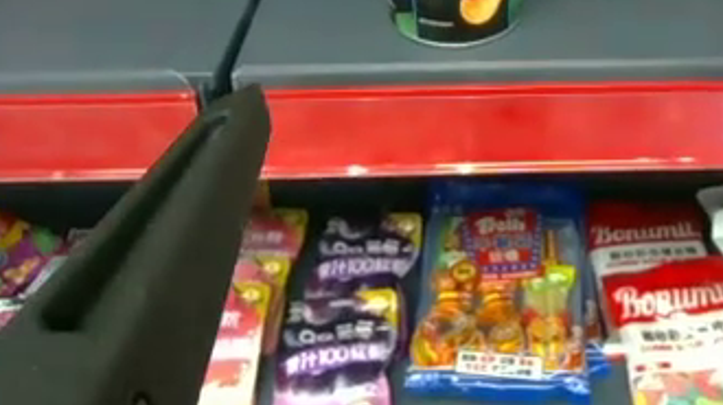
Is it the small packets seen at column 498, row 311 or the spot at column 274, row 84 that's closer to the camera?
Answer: The spot at column 274, row 84
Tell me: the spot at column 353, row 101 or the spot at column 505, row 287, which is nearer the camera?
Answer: The spot at column 353, row 101
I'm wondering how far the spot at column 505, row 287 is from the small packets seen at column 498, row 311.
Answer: 1.0 inches
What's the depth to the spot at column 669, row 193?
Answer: 29.2 inches
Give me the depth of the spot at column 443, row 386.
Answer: 25.1 inches
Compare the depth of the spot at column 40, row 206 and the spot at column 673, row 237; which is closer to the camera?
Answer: The spot at column 673, row 237
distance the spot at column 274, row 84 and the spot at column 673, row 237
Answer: 20.0 inches
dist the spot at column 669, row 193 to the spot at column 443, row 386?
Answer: 12.9 inches
